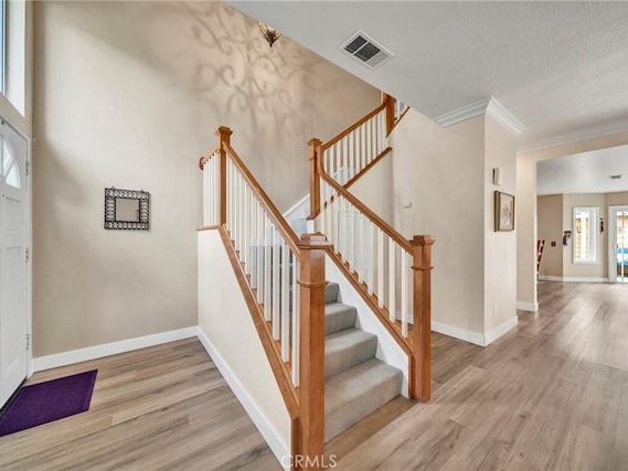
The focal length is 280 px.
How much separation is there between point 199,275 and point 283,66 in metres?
3.29

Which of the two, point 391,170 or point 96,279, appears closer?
point 96,279

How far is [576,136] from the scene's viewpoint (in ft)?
12.2

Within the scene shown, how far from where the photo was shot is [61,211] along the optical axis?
111 inches

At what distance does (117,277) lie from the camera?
3072 millimetres

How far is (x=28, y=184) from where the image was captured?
2589mm

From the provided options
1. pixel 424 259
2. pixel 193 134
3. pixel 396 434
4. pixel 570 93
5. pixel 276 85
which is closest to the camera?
pixel 396 434

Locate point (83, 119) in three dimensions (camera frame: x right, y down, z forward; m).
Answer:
(-2.29, -1.16, 2.93)

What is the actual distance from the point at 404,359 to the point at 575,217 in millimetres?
8503

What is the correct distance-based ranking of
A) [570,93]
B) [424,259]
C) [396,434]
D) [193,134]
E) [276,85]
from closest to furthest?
[396,434]
[424,259]
[570,93]
[193,134]
[276,85]

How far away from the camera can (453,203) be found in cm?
325

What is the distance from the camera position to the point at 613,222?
23.0 ft

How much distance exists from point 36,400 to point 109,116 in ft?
8.60

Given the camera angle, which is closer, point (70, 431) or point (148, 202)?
point (70, 431)

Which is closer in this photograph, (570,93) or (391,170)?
(570,93)

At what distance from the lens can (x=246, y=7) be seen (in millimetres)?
1761

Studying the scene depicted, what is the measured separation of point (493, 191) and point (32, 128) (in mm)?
4657

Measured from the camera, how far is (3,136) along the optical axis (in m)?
2.18

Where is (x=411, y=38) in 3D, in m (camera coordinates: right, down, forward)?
(0.71, -1.43, 1.99)

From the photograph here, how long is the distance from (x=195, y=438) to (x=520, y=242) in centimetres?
508

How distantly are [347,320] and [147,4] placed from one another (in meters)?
4.05

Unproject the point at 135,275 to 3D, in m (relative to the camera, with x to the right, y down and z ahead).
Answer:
(-1.93, 0.43, 3.15)

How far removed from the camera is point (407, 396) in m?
2.10
